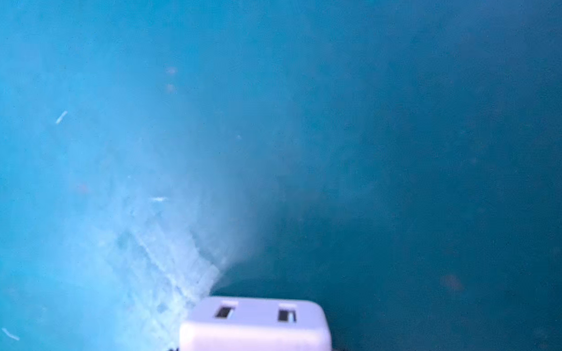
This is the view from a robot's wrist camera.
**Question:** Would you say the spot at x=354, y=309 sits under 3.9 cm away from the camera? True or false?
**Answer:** false

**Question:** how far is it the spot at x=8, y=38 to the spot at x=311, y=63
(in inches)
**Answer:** 4.5 in

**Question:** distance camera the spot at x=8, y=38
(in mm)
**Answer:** 108 mm

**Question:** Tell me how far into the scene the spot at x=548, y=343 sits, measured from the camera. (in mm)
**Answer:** 94 mm

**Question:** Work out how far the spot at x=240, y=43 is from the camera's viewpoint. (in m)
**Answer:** 0.104 m

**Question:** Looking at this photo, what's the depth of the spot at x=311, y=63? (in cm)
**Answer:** 10.2 cm

